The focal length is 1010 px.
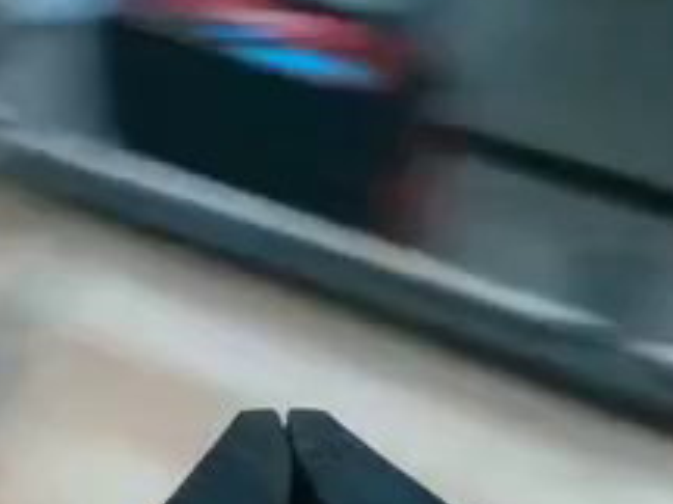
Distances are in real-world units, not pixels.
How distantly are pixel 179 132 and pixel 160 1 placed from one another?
0.181 meters

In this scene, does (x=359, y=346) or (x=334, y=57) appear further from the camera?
(x=334, y=57)

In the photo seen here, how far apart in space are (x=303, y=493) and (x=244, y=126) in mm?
1301

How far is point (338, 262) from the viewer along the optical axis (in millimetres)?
417

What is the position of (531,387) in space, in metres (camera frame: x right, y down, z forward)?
(0.072, 0.051, 0.391)

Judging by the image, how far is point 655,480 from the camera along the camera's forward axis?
1.197 feet

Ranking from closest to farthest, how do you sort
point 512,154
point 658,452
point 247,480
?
point 247,480 < point 658,452 < point 512,154

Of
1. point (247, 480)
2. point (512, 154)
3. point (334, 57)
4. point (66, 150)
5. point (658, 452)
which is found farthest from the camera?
point (512, 154)

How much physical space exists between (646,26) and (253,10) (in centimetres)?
98.7

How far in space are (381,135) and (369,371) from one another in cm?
90.0

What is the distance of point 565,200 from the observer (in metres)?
1.703

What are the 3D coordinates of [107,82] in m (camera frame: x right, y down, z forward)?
(-0.331, -0.244, 1.437)

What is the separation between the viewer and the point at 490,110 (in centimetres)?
186.2

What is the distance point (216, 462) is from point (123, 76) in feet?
4.538

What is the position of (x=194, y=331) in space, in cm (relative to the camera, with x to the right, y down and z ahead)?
(-5.8, 3.2, 40.6)

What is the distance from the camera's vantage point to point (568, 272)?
1.589m

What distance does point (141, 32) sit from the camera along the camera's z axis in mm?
1349

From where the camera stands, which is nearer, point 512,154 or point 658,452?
point 658,452

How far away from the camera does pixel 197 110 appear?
1.385 meters

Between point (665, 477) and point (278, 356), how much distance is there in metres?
0.145

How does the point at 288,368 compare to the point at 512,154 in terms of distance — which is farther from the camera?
the point at 512,154

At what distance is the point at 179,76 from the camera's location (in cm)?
136.3

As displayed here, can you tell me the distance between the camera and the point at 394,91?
1269 mm
